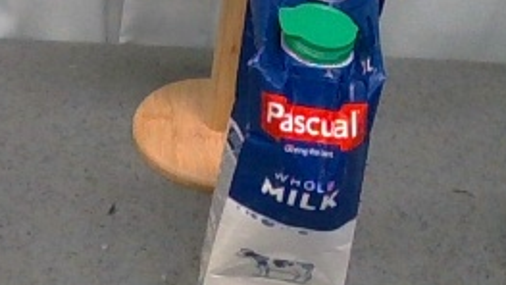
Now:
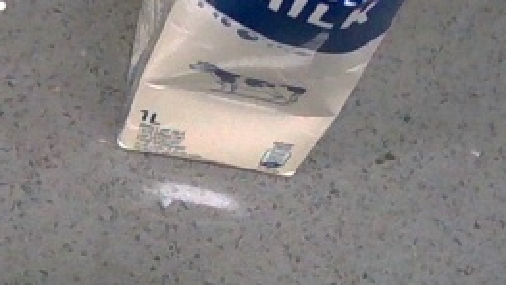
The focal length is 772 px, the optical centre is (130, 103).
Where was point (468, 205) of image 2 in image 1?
out of view
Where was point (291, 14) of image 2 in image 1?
[289, 203]
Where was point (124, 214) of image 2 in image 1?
out of view
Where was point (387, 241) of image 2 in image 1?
out of view
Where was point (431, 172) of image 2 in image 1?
out of view
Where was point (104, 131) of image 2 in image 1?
out of view
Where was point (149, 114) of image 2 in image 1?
out of view
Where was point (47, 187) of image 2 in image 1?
out of view
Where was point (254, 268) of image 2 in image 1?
out of view
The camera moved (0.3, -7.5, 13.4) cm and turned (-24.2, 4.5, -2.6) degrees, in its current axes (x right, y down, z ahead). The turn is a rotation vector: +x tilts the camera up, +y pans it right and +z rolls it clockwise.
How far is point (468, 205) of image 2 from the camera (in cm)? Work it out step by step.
In image 1: out of view, so can't triangulate
Estimated depth ≈ 32.3 cm
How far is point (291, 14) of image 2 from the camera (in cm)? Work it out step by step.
In image 1: (289, 203)
Lens distortion: small
Without the rotation = (289, 203) rotated by (24.2, -4.5, 2.6) degrees = (233, -123)
Parallax in y = -123 - 14 = -137 px
Pixels from centre = -123 - 103 = -226 px
Depth = (focal length · move down - pixels from centre · move ahead) / parallax = (772 · (-7.5) - (-226) · 13.4) / (-137) = (-5790 - (-3028.4)) / (-137) = -2761.6 / (-137) = 20.2 cm
